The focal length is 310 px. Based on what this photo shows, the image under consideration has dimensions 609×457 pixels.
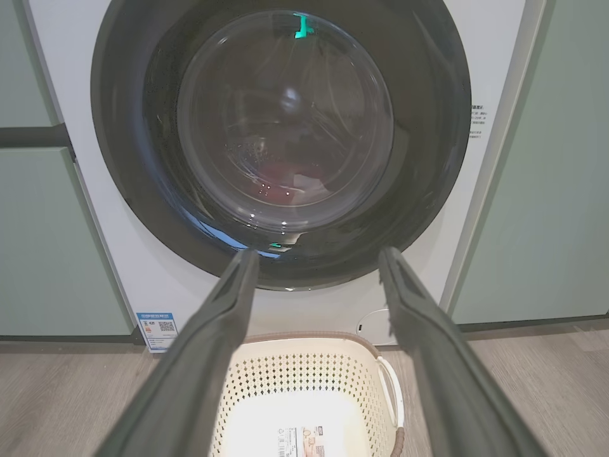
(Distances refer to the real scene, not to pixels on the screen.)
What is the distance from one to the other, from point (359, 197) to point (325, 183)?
0.06 m

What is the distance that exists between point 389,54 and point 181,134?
299 millimetres

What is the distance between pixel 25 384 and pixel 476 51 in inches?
40.53

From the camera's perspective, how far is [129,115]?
1.303ft

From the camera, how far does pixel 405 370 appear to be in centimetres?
66.6

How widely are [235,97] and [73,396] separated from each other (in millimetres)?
682

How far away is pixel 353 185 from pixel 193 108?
25.6 cm

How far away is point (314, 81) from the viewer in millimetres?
413

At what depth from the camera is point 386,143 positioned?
0.44 meters

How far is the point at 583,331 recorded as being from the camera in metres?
0.74

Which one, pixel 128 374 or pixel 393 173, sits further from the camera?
pixel 128 374

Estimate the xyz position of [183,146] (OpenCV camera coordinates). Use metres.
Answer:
(-0.173, -0.117, 0.455)

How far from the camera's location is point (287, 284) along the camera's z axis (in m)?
0.53

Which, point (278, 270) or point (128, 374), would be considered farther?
point (128, 374)

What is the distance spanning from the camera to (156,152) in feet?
1.42

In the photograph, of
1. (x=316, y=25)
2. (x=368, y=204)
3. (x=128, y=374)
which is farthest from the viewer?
(x=128, y=374)

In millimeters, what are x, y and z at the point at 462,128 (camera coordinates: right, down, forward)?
(212, -134, 398)

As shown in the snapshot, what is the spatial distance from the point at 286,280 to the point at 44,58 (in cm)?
44.3

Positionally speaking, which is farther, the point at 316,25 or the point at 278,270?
the point at 278,270

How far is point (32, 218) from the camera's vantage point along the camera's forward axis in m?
0.51

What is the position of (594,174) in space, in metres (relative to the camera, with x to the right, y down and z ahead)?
(0.490, -0.091, 0.477)

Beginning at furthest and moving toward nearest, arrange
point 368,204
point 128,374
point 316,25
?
point 128,374, point 368,204, point 316,25

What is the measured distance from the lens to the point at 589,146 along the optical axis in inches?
17.76
